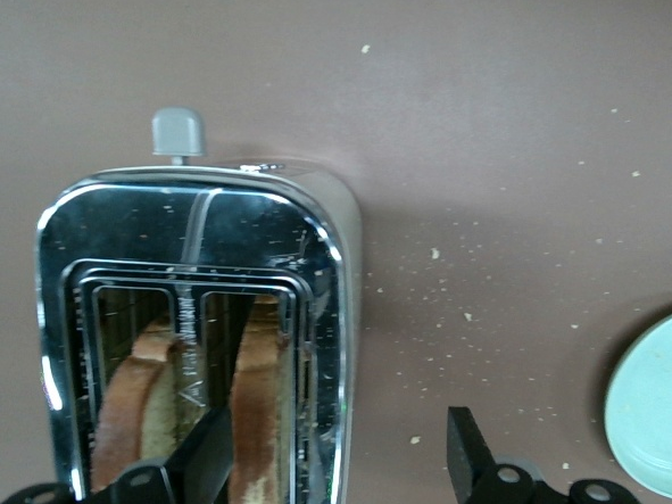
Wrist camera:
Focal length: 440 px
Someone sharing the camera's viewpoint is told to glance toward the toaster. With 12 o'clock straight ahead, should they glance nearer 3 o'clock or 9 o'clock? 9 o'clock.
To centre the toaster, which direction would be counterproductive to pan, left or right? Right.
